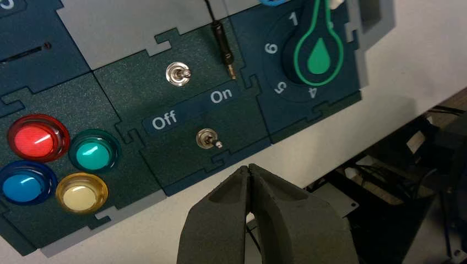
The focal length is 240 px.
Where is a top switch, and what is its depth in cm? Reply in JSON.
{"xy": [178, 73], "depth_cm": 17.0}
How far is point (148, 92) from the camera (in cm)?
16.8
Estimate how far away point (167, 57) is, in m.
0.165
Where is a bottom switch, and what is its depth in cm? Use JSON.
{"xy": [208, 138], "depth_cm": 19.0}
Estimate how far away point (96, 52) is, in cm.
15.2
